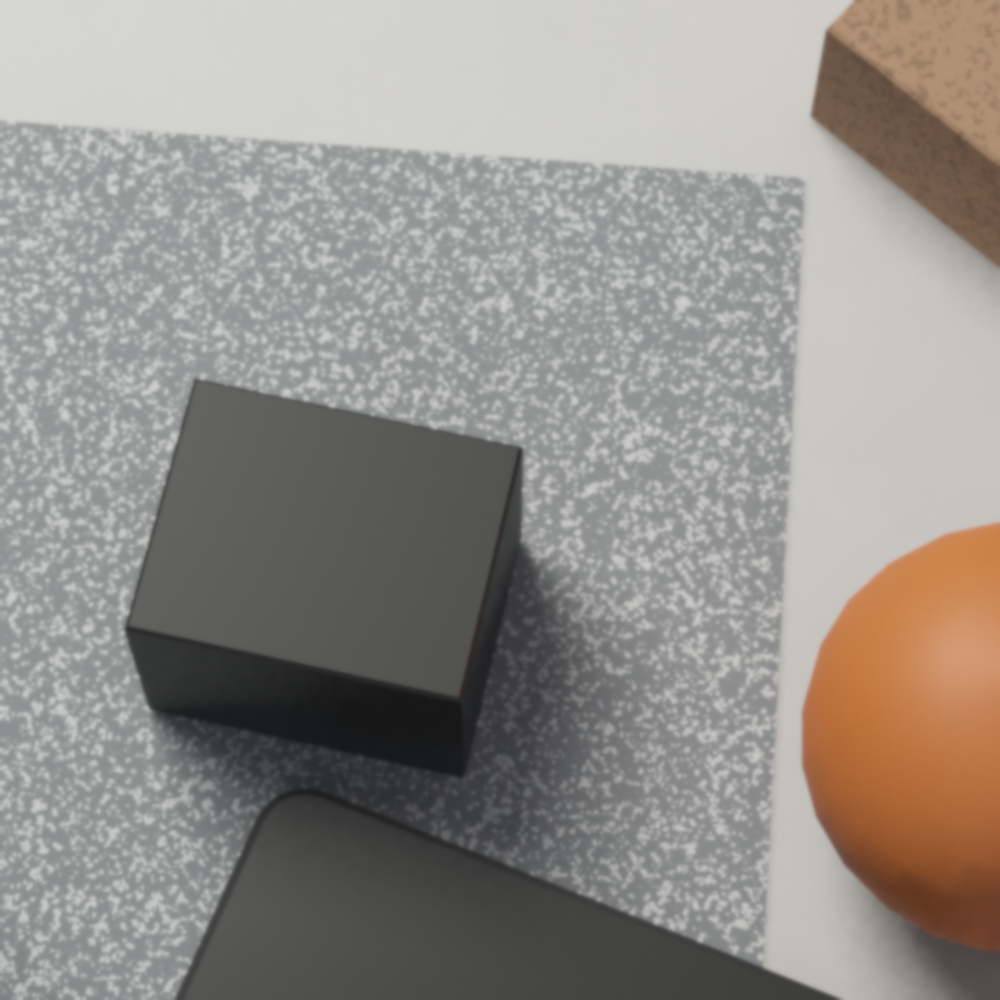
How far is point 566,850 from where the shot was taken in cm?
70.4

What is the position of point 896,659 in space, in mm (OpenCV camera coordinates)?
(73, 29, 646)

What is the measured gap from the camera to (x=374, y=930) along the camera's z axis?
0.69 metres

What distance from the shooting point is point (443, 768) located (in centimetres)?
70.5

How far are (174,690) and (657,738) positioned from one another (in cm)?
9.9

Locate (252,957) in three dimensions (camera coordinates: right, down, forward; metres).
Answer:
(-0.049, 0.090, 0.688)

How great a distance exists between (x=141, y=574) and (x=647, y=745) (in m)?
0.11

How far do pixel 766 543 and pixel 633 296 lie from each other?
62mm

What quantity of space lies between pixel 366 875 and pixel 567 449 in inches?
4.05

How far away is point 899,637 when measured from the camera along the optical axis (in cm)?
64.8

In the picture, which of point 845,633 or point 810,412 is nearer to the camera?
point 845,633

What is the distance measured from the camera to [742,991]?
2.248 ft

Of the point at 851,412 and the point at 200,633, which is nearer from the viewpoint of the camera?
the point at 200,633

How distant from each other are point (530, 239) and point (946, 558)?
139 mm

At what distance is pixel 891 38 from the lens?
2.373 feet

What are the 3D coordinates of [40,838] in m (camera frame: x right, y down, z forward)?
(-0.093, 0.068, 0.705)

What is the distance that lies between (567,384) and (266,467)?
0.09 meters

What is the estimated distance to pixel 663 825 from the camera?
0.71 metres

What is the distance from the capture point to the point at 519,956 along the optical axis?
68.8 cm

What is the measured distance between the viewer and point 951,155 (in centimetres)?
72.6
